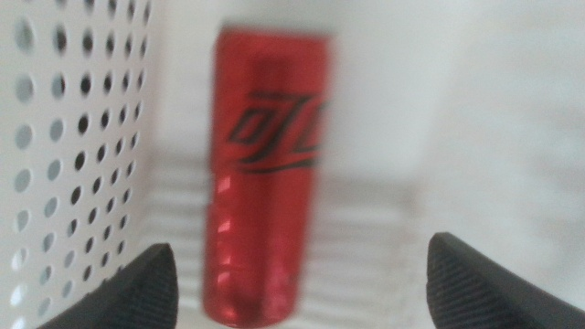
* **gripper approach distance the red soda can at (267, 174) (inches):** 3
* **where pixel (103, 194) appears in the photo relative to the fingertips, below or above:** above
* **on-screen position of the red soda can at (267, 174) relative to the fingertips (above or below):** above
